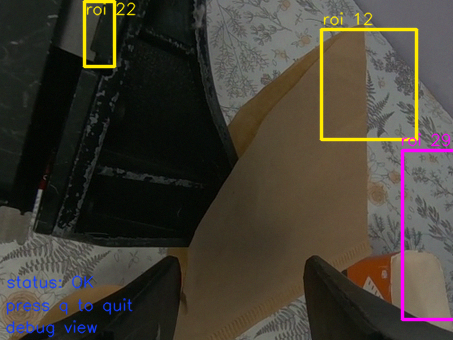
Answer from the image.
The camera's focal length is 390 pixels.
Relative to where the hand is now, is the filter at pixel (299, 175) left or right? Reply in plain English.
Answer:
From what I can see, right.
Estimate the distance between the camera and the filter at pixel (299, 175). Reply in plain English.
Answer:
I'd estimate 14.9 centimeters.
